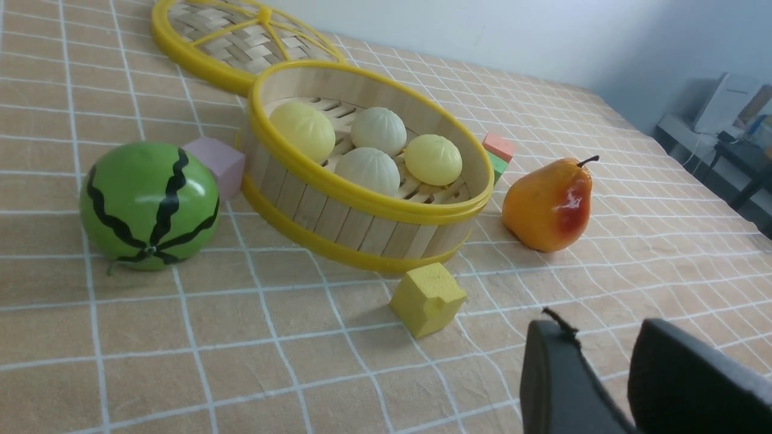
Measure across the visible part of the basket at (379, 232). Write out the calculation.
Physical span ≈ 19.1 cm
Edge pixels: (248, 119), (473, 220)
Apparent span = √((473 - 248)² + (220 - 119)²) = 247 px
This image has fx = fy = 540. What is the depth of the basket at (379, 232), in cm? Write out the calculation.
Distance from the camera = focal length · physical span / apparent span = 540 · 19.1 / 247 = 41.8 cm
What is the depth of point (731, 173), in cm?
125.8
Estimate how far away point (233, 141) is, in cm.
47.9
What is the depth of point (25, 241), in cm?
31.6
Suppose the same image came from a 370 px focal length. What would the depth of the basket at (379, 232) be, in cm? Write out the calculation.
Distance from the camera = focal length · physical span / apparent span = 370 · 19.1 / 247 = 28.6 cm
